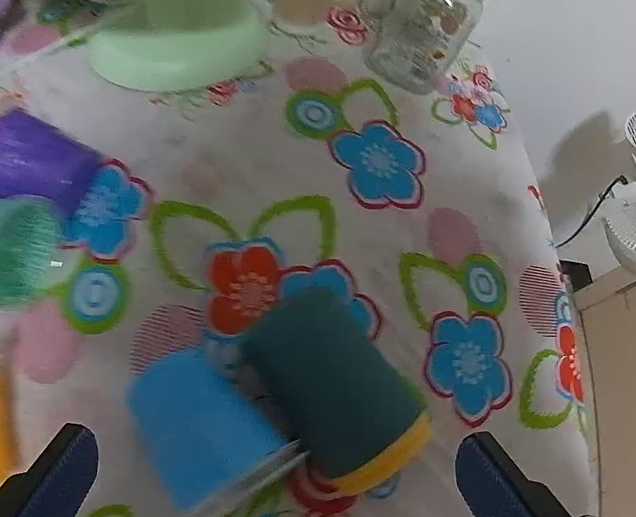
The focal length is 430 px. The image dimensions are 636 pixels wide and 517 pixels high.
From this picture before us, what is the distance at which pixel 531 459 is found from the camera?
273mm

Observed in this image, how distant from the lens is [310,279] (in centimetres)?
28.8

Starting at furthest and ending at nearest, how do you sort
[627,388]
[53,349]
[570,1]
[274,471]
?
[627,388], [570,1], [53,349], [274,471]

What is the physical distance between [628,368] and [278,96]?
1304 mm

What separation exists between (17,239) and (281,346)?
18.3 centimetres

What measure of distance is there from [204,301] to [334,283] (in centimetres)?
8.7

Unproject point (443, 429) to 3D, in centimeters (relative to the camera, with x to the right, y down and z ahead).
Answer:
(8.7, 11.2, 26.7)

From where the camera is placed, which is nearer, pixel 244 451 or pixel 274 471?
pixel 244 451

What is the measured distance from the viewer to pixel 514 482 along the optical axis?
8.0cm

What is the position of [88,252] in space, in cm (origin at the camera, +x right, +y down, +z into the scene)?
(-15.1, -0.7, 25.8)

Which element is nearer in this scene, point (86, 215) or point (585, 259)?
point (86, 215)

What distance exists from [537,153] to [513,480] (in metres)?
0.775

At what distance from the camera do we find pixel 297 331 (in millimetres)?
227

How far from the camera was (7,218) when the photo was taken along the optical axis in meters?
0.189

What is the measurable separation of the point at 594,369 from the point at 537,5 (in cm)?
119.1

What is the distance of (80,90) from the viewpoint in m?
0.312

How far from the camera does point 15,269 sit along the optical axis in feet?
0.757

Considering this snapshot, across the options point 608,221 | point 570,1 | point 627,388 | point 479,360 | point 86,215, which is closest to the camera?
point 86,215

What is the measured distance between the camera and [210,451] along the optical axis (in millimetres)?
179

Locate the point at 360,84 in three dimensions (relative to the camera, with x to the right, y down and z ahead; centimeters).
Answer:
(4.3, -16.4, 38.3)

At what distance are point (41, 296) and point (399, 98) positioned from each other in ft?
1.132

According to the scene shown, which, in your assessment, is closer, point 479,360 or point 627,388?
point 479,360

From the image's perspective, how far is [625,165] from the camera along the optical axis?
0.729 m
